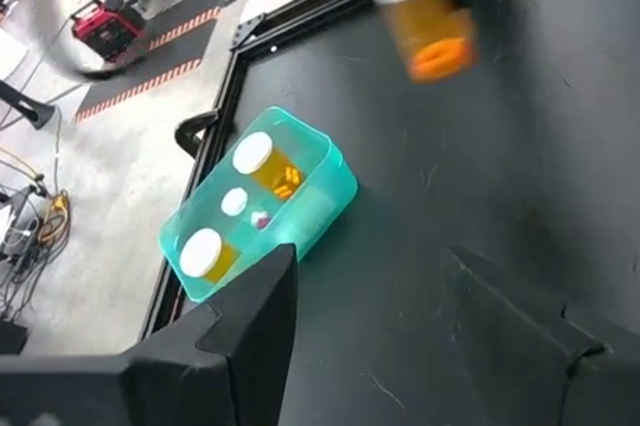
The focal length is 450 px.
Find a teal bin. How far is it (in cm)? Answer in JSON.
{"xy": [304, 215], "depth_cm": 39.9}
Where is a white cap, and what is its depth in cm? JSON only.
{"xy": [253, 148], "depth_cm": 44.7}
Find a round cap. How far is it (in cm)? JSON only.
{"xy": [235, 199], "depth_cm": 42.9}
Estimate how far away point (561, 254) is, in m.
0.302
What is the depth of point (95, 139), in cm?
306.4
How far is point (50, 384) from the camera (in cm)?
3.5
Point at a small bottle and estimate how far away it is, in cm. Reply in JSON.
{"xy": [208, 256], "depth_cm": 40.0}
